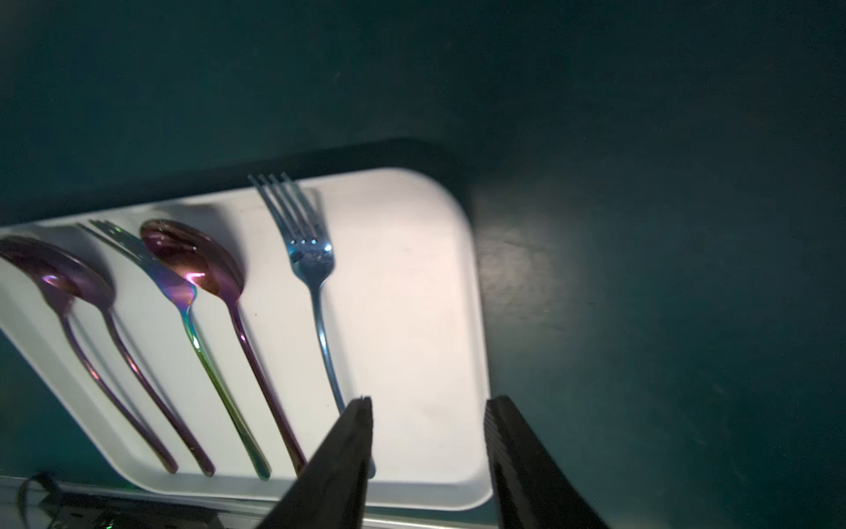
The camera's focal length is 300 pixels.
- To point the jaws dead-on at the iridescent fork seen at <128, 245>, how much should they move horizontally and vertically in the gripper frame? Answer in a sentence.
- Move 16.3 centimeters to the left and 2.3 centimeters up.
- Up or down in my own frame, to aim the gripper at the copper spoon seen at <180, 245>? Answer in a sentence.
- In the gripper's frame, the vertical direction toward the copper spoon seen at <180, 245> is up.
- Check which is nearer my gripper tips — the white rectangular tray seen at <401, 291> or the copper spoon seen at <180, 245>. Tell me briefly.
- The white rectangular tray.
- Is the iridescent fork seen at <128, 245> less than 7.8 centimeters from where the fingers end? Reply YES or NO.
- NO
